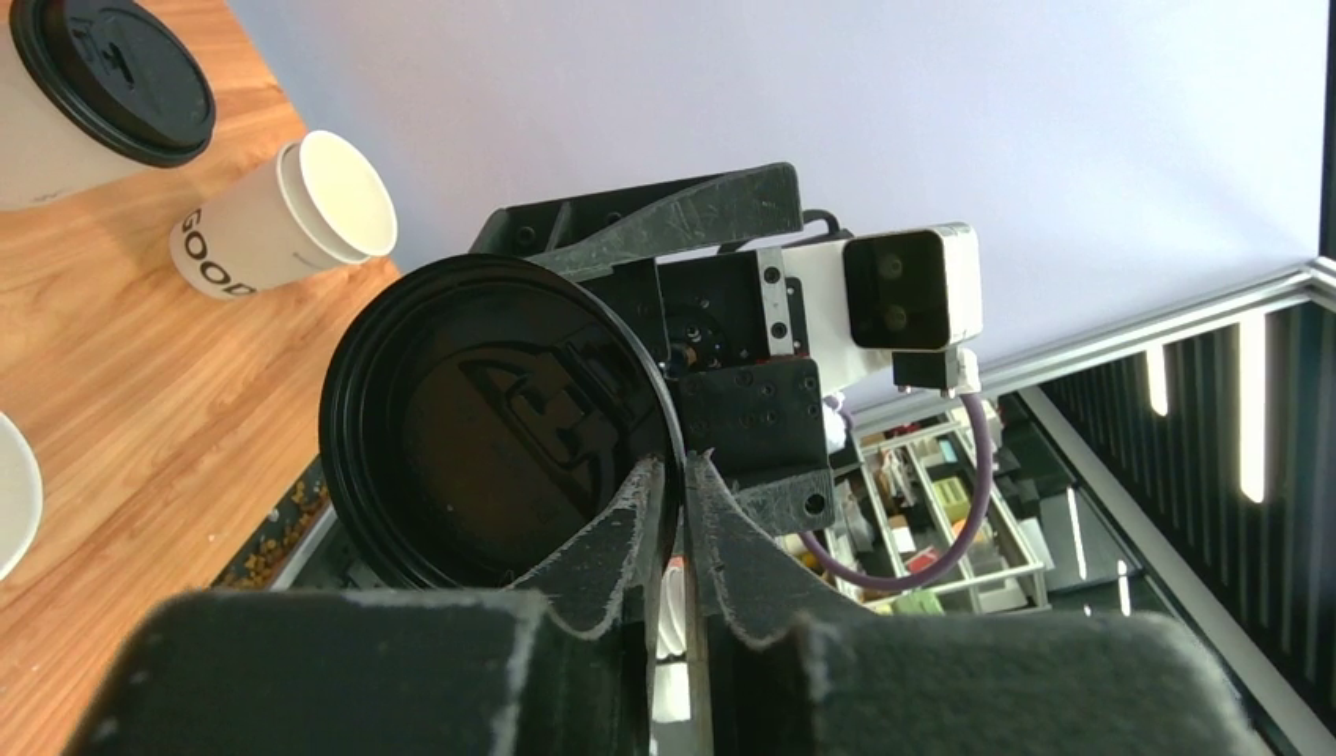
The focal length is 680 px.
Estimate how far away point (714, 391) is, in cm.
24.1
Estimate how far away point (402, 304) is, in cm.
15.6
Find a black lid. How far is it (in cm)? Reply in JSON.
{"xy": [498, 405], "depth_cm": 16.4}
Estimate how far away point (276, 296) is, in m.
0.542
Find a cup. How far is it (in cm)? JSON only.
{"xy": [298, 221], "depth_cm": 42.9}
